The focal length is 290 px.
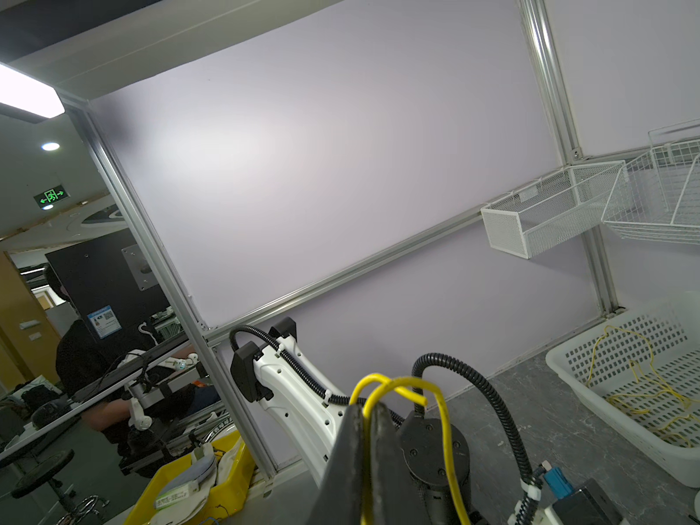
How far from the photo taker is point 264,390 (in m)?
0.428

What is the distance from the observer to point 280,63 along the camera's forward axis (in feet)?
2.160

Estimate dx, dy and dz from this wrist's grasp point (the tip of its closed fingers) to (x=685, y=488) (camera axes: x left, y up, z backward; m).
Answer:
(-0.474, -0.254, -0.309)

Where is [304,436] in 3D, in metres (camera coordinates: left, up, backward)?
(0.060, -0.222, -0.413)

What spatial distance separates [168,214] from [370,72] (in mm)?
560

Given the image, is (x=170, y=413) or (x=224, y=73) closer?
(x=224, y=73)

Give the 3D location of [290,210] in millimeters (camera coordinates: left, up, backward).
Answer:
(141, 118, -712)

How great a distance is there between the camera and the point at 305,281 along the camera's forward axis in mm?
743

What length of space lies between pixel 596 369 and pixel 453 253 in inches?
14.52

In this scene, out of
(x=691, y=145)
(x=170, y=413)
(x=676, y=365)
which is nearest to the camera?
(x=691, y=145)

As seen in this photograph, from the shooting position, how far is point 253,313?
2.372ft

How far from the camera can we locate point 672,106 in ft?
1.641

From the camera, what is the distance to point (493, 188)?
2.445 ft

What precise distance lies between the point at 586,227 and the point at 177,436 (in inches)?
57.20

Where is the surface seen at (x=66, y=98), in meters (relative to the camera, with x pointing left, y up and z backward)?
(0.554, 0.302, -0.594)

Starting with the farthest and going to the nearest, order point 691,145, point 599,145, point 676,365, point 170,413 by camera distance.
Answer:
point 170,413
point 599,145
point 676,365
point 691,145

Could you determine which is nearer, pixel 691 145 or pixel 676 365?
pixel 691 145

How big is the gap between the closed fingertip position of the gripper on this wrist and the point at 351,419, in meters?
0.013

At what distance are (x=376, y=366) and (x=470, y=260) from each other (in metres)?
0.364

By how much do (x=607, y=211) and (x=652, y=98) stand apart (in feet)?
0.694

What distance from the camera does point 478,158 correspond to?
72.9 centimetres

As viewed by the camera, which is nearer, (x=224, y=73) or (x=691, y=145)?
(x=691, y=145)

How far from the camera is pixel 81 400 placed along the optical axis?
72.3 cm

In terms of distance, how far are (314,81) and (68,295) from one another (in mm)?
732

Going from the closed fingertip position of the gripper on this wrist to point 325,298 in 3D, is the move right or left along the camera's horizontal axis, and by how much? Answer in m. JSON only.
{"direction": "left", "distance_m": 0.062}

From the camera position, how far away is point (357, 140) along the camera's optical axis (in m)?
0.698

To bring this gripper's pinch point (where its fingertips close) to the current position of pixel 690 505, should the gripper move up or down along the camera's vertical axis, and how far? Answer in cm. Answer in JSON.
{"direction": "down", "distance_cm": 26.4}
